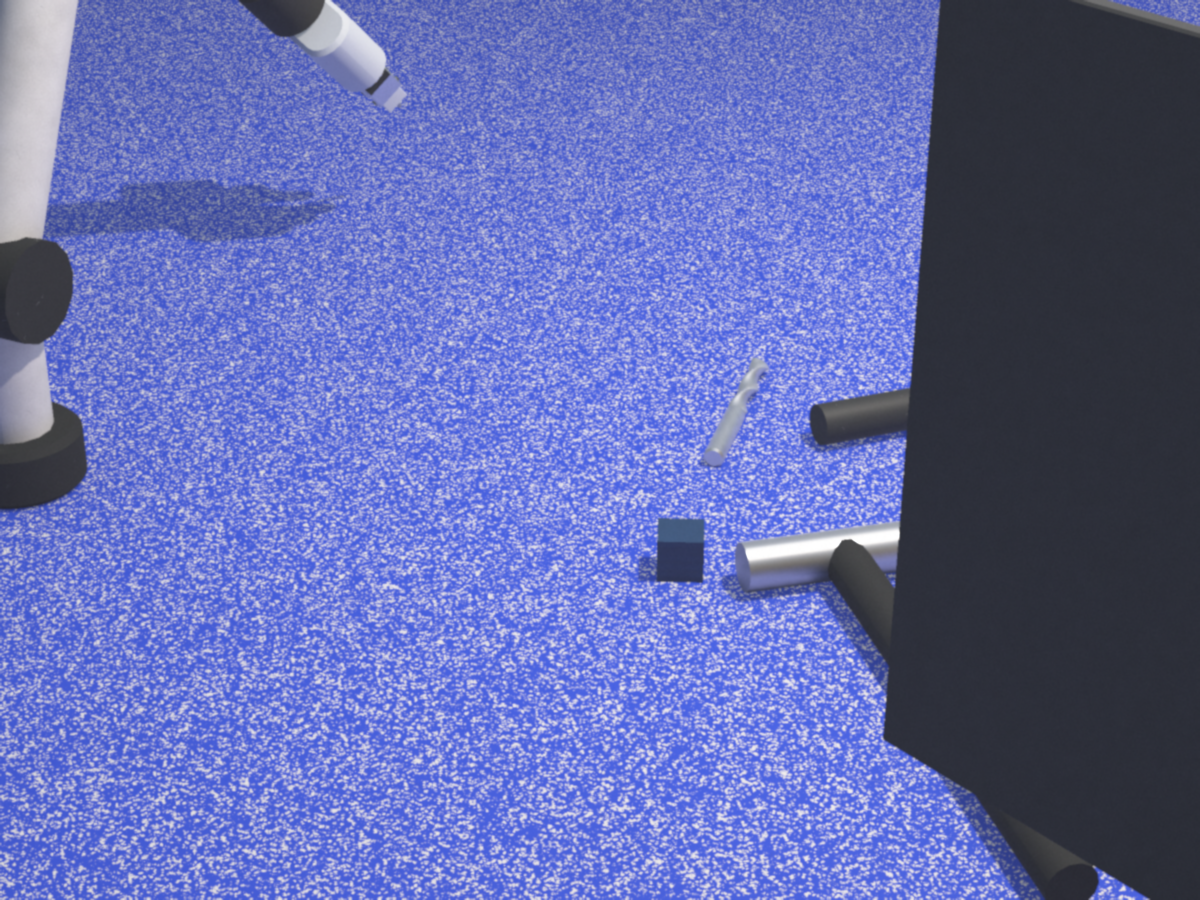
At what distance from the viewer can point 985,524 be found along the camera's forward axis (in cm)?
83.6

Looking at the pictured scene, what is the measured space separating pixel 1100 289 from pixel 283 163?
41.99 inches

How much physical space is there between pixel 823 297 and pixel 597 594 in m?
0.406

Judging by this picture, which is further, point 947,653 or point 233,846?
point 233,846

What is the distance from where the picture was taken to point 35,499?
1.256m

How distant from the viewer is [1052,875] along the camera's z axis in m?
0.948

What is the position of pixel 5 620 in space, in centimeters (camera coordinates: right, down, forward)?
(-30.5, 8.8, 115.8)

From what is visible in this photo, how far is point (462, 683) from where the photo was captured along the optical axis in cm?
110.9

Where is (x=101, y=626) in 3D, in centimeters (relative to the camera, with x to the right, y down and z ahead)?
(-25.5, 9.0, 115.3)

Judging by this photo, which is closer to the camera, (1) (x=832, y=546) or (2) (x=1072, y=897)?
(2) (x=1072, y=897)

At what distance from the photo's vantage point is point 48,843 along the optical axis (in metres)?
0.998

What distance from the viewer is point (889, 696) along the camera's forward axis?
35.75 inches

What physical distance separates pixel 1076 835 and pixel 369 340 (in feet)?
2.359

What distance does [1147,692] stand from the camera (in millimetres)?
800

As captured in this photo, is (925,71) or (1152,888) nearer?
(1152,888)

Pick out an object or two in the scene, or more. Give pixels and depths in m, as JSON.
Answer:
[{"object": "block", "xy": [680, 550], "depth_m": 1.184}]

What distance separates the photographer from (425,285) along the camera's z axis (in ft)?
5.017

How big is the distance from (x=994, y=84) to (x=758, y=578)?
0.450 metres
